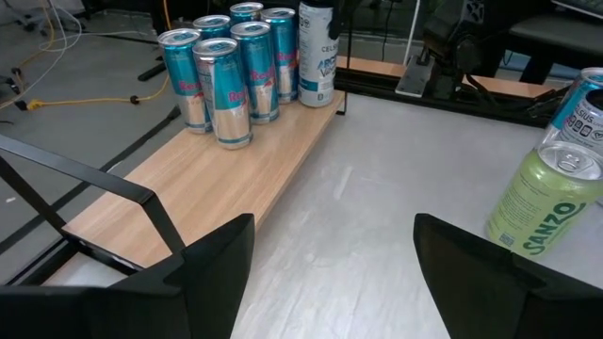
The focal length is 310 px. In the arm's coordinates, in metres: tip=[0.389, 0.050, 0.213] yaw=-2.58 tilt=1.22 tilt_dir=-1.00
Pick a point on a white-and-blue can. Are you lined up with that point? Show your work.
White-and-blue can: pixel (179, 39)
Going straight down, the gripper lands: below the picture
Gap right in the picture ≈ -0.163 m
Gap up in the picture ≈ 0.312 m
Picture right, in the arm's axes = (cos(yaw), sin(yaw)) = (cos(-2.58), sin(-2.58)) = (-0.846, -0.533)
Picture up, in the arm's axes = (-sin(yaw), cos(yaw)) = (0.533, -0.846)
Move = gap right × picture right + gap up × picture up = -0.163 × (-0.846, -0.533) + 0.312 × (0.533, -0.846) = (0.304, -0.177) m
Target = tip + move = (0.389, 0.050) + (0.304, -0.177) = (0.693, -0.127) m
Distance to move = √(0.304² + (-0.177)²) = 0.352 m
Lined up (within 0.02 m)? 0.352 ≥ 0.02, so no
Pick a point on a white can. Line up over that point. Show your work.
White can: pixel (317, 45)
Going straight down, the gripper lands: below the picture
Gap right in the picture ≈ 0.006 m
Gap up in the picture ≈ 0.364 m
Picture right, in the arm's axes = (cos(yaw), sin(yaw)) = (cos(-2.58), sin(-2.58)) = (-0.846, -0.533)
Picture up, in the arm's axes = (-sin(yaw), cos(yaw)) = (0.533, -0.846)
Move = gap right × picture right + gap up × picture up = 0.006 × (-0.846, -0.533) + 0.364 × (0.533, -0.846) = (0.189, -0.311) m
Target = tip + move = (0.389, 0.050) + (0.189, -0.311) = (0.578, -0.261) m
Distance to move = √(0.189² + (-0.311)²) = 0.364 m
Lined up already (within 0.02 m)? 0.364 ≥ 0.02, so no
